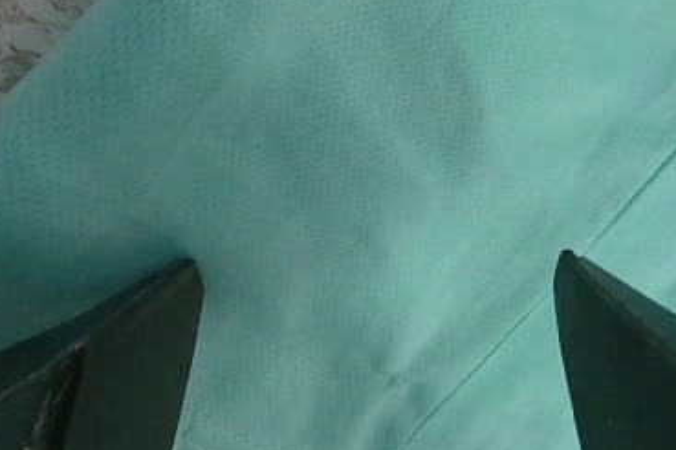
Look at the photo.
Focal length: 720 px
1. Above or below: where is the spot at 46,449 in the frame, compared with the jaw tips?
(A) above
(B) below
(B)
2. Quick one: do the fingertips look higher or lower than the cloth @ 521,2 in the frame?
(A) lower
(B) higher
(A)
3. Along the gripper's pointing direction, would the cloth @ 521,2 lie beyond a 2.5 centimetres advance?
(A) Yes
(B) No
(A)
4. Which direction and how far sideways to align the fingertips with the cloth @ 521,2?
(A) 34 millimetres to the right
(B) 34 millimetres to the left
(A)
